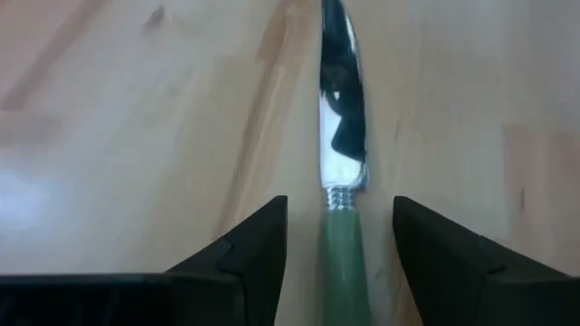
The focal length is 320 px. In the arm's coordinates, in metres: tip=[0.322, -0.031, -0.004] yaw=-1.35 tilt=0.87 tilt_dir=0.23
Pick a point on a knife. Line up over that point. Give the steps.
Knife: at (341, 161)
Going straight down, the gripper lands at: (342, 209)
Offset right in the picture ≈ 0.001 m
Offset up in the picture ≈ 0.017 m
Picture right, in the arm's axes = (cos(yaw), sin(yaw)) = (cos(-1.35), sin(-1.35)) = (0.219, -0.976)
Picture up, in the arm's axes = (-sin(yaw), cos(yaw)) = (0.976, 0.219)
Move = offset right · picture right + offset up · picture up = 0.001 · (0.219, -0.976) + 0.017 · (0.976, 0.219) = (0.017, 0.003) m
New position = tip + move = (0.322, -0.031) + (0.017, 0.003) = (0.339, -0.028) m
Length of the move = √(0.017² + 0.003²) = 0.017 m
Lined up before moving (within 0.02 m)? 0.017 < 0.02, so yes
